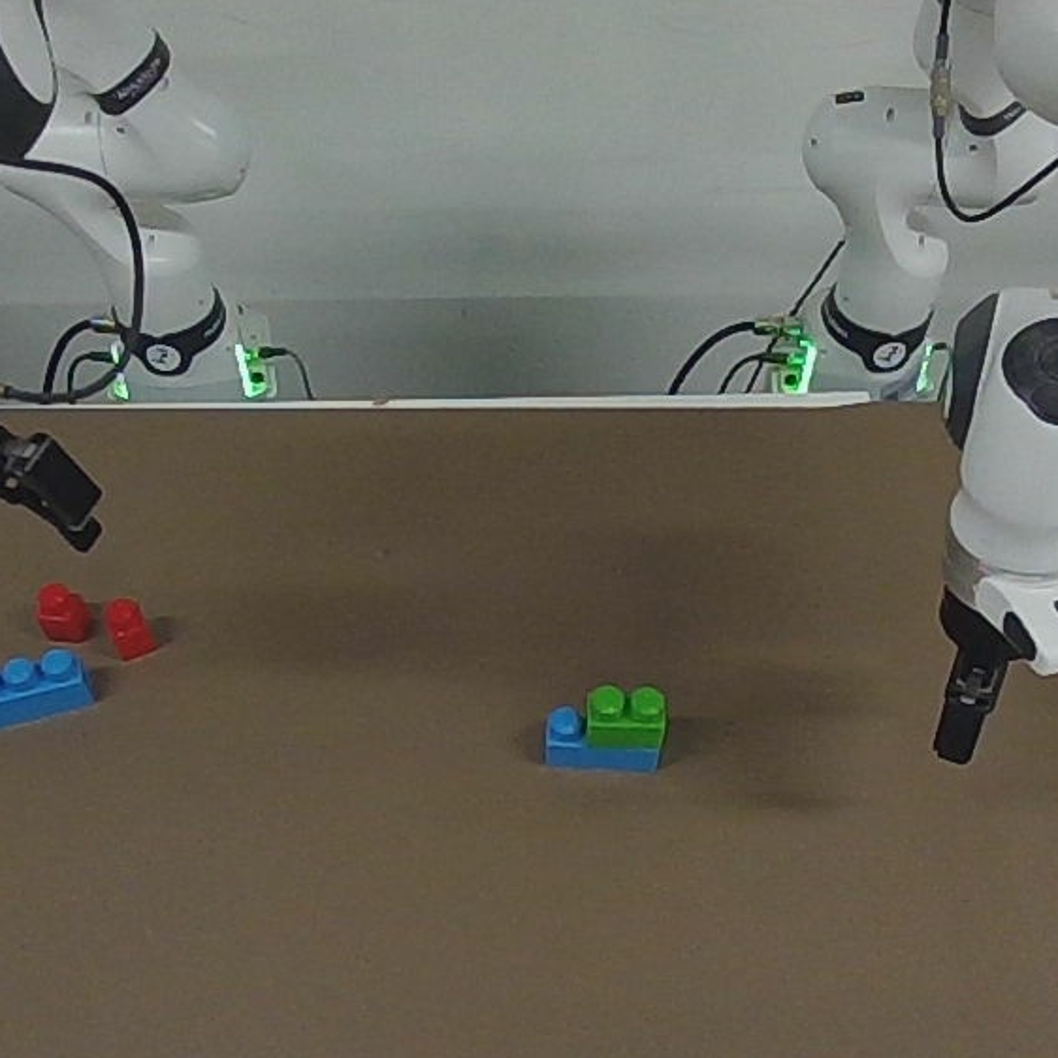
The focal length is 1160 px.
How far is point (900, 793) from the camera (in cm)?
98.5
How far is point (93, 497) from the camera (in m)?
0.71
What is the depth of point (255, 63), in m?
1.56
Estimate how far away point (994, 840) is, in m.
0.95
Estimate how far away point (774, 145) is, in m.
1.70
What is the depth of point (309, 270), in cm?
184.8
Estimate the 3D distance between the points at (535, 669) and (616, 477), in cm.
25.4
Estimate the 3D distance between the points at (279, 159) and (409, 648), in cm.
97.8
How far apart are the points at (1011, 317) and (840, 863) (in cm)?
45.8
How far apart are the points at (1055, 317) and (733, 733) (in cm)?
47.4
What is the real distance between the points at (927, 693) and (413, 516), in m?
0.52
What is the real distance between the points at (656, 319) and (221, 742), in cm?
123.6
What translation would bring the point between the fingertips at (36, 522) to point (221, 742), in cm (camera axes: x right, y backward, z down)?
6.1, -22.6, 16.9
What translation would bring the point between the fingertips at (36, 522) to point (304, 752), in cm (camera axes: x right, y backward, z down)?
13.3, -22.4, 17.7
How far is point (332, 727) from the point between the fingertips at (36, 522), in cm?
32.5
